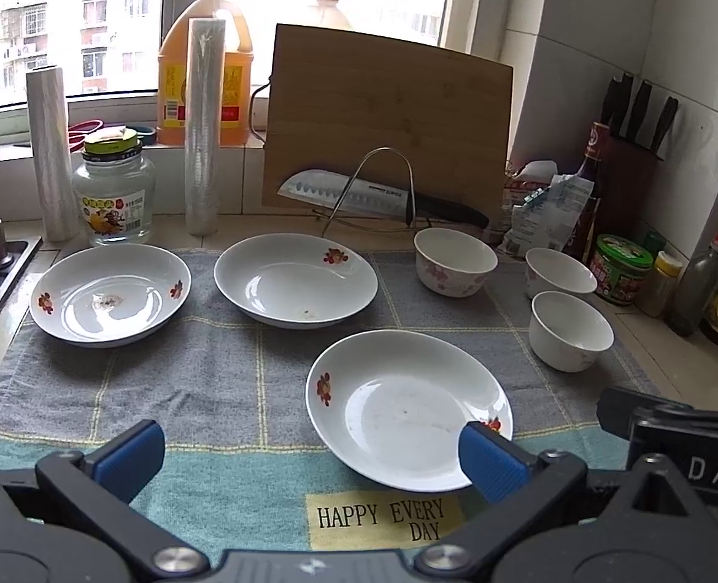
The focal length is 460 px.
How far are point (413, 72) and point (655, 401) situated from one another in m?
0.560

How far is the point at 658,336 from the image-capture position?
1.955 ft

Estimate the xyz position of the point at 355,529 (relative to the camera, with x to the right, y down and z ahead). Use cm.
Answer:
(0.1, 17.0, 29.6)

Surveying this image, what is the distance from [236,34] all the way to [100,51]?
26.5cm

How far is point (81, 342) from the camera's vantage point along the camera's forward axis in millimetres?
361

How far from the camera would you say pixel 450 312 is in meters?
0.546

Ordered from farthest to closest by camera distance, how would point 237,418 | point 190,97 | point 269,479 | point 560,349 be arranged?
point 190,97, point 560,349, point 237,418, point 269,479

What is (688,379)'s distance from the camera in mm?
520

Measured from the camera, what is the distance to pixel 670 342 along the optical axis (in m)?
0.590

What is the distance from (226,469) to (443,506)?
17.1 cm

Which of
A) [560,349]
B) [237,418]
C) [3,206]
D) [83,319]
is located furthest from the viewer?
[3,206]

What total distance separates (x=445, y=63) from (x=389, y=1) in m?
0.229

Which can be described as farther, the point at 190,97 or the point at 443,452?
the point at 190,97

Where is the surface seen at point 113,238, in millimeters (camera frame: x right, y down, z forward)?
(-319, -74, 536)

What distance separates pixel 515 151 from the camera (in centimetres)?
72.3

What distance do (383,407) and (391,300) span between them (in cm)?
17.7

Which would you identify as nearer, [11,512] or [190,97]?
[11,512]

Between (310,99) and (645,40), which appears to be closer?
(310,99)

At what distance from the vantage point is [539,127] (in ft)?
2.314

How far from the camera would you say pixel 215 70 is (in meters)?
0.495

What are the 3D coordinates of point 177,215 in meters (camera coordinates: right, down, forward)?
(-0.271, -0.118, 0.647)

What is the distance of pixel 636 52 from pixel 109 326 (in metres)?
0.938

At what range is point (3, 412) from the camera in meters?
0.296
